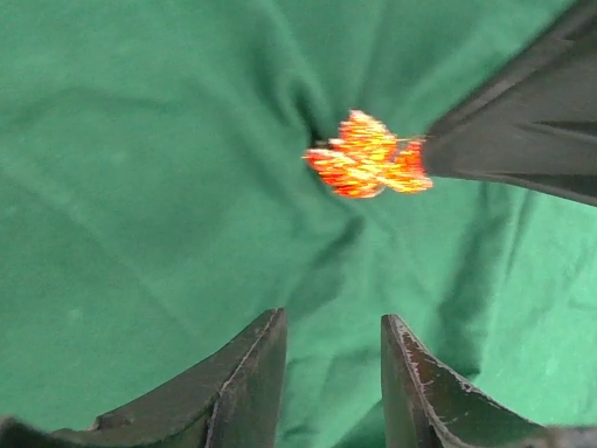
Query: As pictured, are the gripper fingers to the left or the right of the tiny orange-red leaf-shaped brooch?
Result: left
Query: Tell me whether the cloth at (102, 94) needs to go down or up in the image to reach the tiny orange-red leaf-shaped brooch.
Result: down
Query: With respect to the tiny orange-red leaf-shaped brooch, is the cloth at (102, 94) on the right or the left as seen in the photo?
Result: left
